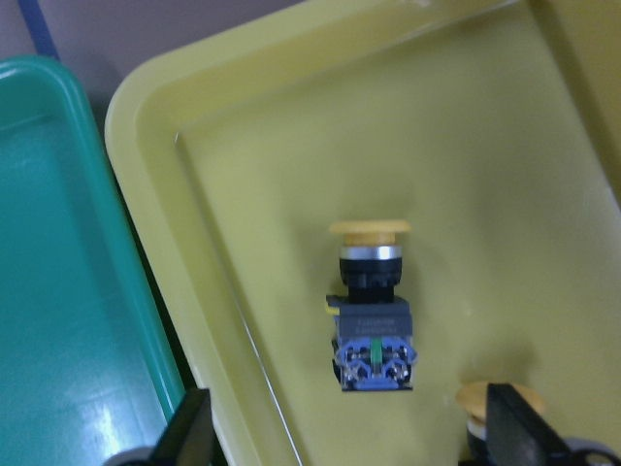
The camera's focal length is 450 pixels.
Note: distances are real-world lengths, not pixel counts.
**Question:** The spot at pixel (77, 201) to the spot at pixel (245, 110), how far? A rough figure will do.
**Answer:** ~0.10 m

**Question:** does the spot at pixel (342, 303) sit further than 0.1 m away from the lens
Reply YES or NO.
**Answer:** YES

**Question:** How far away from the viewer does the spot at pixel (77, 201) sit? A rough figure will do.
**Answer:** ~0.23 m

